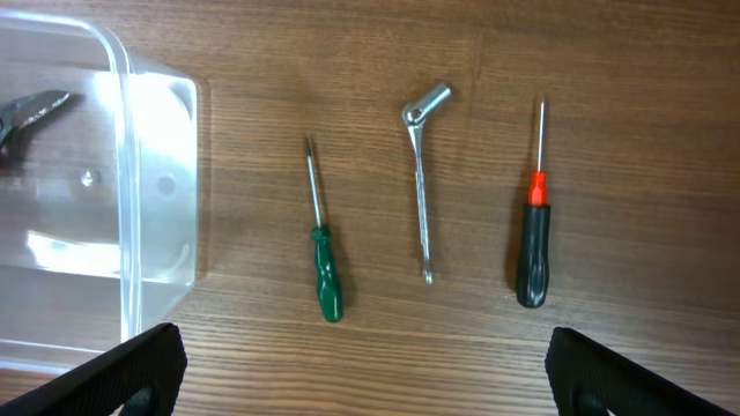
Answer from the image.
How far forward must the end effector still travel before its fingertips draw even with the red-and-black screwdriver at [533, 270] (mm)?
Approx. 150 mm.
left/right + up/down from the gripper axis to the small metal socket wrench at [417, 110]
[mm]
34 mm to the right and 24 mm up to line up with the small metal socket wrench at [417, 110].
my fingertips and the green screwdriver at [327, 284]: how far apart (mm)?
My estimate: 184 mm.
The gripper needs to line up with the red-and-black screwdriver at [533, 270]; what side-to-side move does that take (mm)?
Roughly 117 mm to the right.
